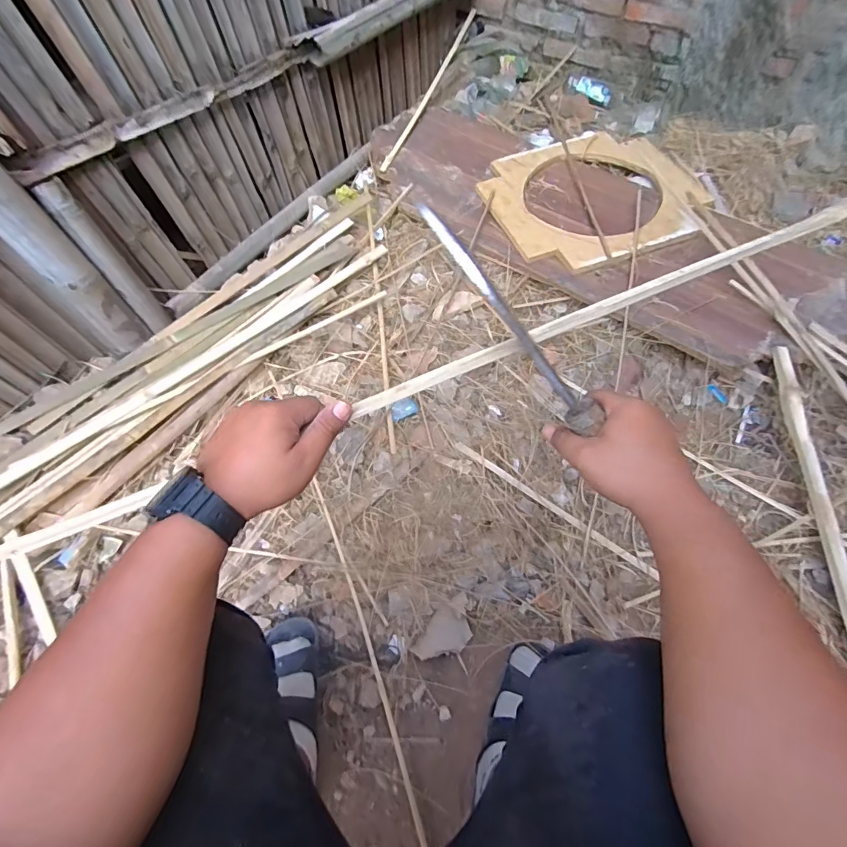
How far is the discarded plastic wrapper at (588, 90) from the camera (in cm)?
143.6
